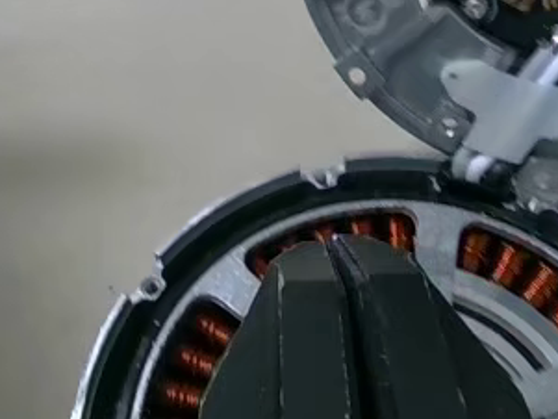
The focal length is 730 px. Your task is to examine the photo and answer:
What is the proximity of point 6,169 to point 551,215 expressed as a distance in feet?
0.369

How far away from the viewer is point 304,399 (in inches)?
2.68

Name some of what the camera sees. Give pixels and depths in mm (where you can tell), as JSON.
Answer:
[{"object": "spoked rotor", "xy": [534, 390]}, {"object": "motor housing", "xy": [175, 406], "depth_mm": 103}]

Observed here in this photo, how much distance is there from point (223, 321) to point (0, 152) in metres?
0.083

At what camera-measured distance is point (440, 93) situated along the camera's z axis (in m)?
0.118

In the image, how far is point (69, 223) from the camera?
5.97 inches

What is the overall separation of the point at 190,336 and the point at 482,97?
0.058 m

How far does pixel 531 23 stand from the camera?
0.369ft

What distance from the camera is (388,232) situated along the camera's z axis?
4.39 inches

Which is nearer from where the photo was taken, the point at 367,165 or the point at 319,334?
the point at 319,334

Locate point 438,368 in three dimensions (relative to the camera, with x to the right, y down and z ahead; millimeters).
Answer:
(15, 15, 71)

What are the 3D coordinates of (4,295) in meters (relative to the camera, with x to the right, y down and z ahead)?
(-0.054, 0.017, 0.142)

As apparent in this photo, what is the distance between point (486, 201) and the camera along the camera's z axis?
0.368ft

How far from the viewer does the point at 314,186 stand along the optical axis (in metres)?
0.112

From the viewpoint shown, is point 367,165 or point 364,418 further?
point 367,165

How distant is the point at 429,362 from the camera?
0.235 ft

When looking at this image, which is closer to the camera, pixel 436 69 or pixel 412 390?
pixel 412 390

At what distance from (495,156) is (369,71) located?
2.4cm
